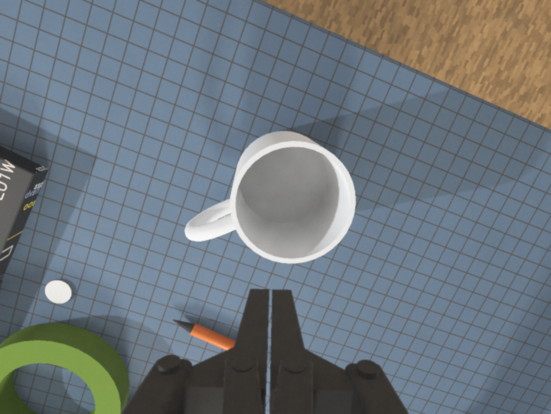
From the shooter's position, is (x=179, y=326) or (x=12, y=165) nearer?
(x=12, y=165)

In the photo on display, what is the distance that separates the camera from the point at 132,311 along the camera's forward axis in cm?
31.8

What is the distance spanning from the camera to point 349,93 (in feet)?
0.93

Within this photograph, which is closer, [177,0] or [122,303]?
[177,0]

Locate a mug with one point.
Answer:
(283, 200)

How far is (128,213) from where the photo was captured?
296mm

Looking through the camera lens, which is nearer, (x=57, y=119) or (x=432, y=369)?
(x=57, y=119)

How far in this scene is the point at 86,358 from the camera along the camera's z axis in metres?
0.30

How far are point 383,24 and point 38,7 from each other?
3.615 ft

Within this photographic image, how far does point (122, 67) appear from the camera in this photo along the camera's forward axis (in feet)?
0.88

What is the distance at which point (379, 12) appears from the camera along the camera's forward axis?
1149mm

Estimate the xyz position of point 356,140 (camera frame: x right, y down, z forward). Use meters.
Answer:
(0.061, -0.050, 0.292)

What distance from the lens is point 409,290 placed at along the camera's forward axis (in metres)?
0.33

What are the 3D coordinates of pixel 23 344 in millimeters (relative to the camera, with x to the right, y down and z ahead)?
(-191, 104, 294)

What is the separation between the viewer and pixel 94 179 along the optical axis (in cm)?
28.8

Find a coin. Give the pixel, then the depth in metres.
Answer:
[58, 291], 0.308 metres

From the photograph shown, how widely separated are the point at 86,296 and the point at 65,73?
6.67 inches

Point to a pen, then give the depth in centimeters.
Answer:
[207, 334], 31.8 centimeters

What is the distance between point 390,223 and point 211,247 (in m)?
0.14

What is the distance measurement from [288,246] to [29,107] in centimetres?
20.6
